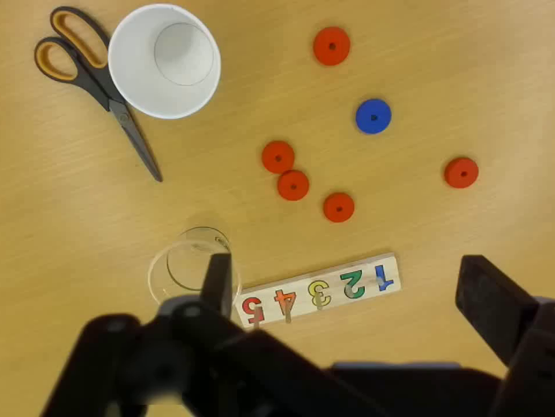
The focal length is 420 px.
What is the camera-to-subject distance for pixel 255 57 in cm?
44.5

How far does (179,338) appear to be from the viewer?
0.108m

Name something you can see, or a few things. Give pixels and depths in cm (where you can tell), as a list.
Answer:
- white cup (132, 63): 37.9 cm
- transparent cup (172, 271)

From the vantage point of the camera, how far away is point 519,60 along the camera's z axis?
0.455 m

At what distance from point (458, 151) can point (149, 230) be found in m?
0.380

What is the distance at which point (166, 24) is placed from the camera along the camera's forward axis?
16.28 inches

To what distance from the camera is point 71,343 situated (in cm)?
58.6

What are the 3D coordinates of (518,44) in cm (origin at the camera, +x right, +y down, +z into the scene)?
(25.0, -17.0, 44.8)

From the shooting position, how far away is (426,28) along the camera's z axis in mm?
439

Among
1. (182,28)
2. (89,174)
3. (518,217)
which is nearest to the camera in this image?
(182,28)

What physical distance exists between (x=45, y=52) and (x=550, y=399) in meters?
0.499

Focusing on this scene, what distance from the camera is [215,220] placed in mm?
523

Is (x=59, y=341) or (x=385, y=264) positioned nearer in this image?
(x=385, y=264)

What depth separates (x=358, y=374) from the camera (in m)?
0.095

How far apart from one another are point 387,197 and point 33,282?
1.520 ft

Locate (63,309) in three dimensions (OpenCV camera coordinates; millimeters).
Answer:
(-287, 136, 562)

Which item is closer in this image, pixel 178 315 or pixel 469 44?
pixel 178 315

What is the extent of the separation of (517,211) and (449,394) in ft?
1.681
